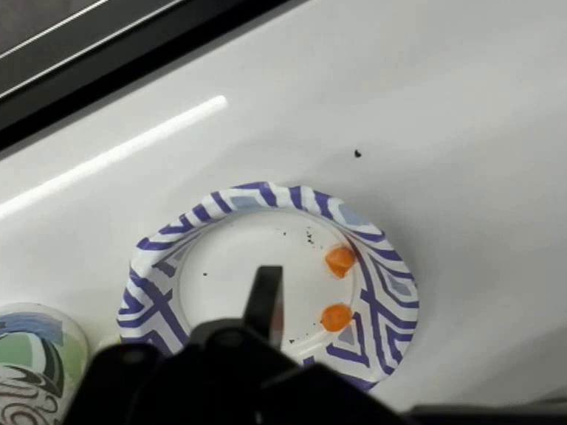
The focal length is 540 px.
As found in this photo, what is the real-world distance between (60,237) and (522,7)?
10.13 inches

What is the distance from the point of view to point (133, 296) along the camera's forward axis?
10.44 inches

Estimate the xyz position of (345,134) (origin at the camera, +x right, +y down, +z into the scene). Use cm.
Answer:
(3.2, -4.0, 27.6)

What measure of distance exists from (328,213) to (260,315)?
0.424 feet

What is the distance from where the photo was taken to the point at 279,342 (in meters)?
0.145

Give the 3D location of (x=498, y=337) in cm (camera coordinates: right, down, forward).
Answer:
(13.8, 8.1, 33.7)

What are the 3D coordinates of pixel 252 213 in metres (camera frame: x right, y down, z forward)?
(-0.016, 0.001, 0.289)

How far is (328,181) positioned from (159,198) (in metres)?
0.088

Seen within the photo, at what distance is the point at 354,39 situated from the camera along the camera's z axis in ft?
0.842

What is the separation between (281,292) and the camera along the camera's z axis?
15.0 centimetres

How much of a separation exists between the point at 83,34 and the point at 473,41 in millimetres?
202

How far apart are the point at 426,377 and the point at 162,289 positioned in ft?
0.595

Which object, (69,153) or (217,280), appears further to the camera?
(217,280)

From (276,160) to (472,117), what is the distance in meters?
0.104

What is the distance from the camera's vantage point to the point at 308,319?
32.0 cm

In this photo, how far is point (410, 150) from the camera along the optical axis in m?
0.280

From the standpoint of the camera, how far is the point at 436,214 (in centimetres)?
29.7

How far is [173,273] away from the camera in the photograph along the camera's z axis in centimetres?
29.1

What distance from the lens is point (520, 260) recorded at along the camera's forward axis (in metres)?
0.313

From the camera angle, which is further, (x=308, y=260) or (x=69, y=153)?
(x=308, y=260)

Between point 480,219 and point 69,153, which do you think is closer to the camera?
point 69,153
